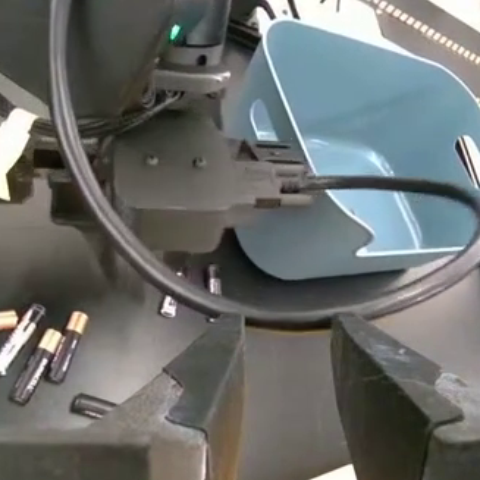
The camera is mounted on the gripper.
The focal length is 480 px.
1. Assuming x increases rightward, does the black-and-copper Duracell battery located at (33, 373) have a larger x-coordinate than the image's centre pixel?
no
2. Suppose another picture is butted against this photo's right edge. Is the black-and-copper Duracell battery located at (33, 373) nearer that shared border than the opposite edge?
no
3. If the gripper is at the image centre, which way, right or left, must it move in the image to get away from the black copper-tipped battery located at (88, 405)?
right
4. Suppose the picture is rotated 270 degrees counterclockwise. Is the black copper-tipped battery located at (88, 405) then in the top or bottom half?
top
